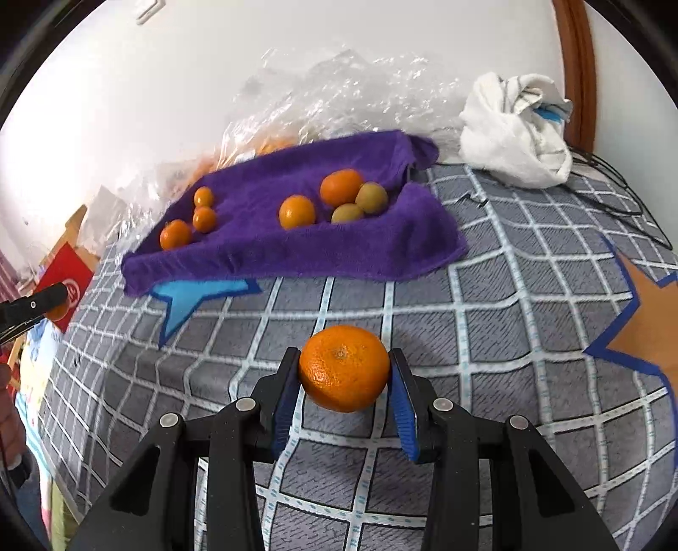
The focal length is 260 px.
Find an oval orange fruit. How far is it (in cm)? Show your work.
Pixel: (297, 211)
Endpoints: (278, 214), (314, 207)
Apparent size = √((314 − 278)² + (214 − 207)²) = 37 px
True size ≈ 3.1 cm
Depth = focal length × true size ÷ apparent size = 260 × 3.1 ÷ 37 = 21.8 cm
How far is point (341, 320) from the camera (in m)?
0.159
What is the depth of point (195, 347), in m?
0.174
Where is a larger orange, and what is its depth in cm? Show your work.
Pixel: (344, 364)
Endpoints: (300, 357), (387, 379)
Apparent size = √((387 − 300)² + (379 − 357)²) = 90 px
True size ≈ 3.8 cm
Depth = focal length × true size ÷ apparent size = 260 × 3.8 ÷ 90 = 11.0 cm
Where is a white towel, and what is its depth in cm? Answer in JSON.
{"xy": [507, 138], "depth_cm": 17.5}
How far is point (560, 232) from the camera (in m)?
0.154
